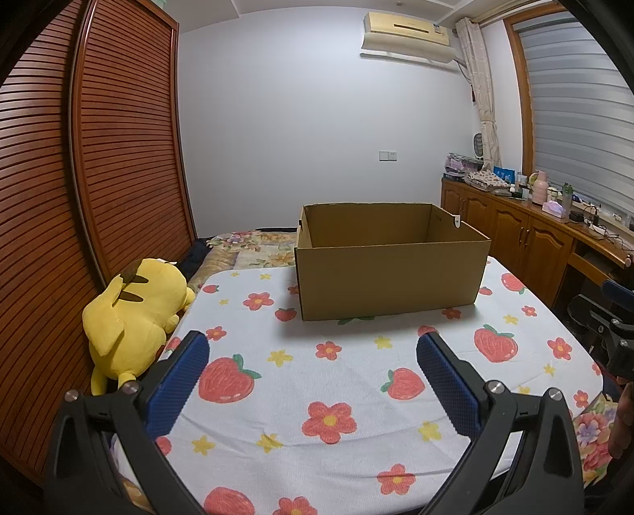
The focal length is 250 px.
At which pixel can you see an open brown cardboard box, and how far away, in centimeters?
(390, 276), 33.5 centimeters

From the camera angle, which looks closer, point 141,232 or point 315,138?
point 141,232

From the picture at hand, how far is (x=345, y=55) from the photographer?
63.87 inches

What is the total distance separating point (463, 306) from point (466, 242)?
12.4 cm

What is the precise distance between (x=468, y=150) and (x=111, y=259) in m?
2.83

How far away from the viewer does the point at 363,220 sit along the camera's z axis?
535 mm

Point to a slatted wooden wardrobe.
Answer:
(93, 175)

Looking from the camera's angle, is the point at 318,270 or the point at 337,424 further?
the point at 318,270

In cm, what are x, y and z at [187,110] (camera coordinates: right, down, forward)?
(-114.7, -132.5, 171.5)

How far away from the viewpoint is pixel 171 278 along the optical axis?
2.010ft

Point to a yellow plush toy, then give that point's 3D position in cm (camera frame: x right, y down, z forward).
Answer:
[137,316], at (-46.6, 15.3, 51.0)

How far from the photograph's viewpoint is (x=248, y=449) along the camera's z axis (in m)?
0.18

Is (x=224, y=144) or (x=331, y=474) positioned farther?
(x=224, y=144)

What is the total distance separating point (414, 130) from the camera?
1943 mm

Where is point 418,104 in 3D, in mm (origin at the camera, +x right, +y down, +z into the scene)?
(937, -1411, 1834)

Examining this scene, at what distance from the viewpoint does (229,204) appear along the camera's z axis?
214.6 cm

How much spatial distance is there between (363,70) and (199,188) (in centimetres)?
182.1

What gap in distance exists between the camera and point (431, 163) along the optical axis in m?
2.08

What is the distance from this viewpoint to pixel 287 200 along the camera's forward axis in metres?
2.17

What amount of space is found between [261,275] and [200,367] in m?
0.41
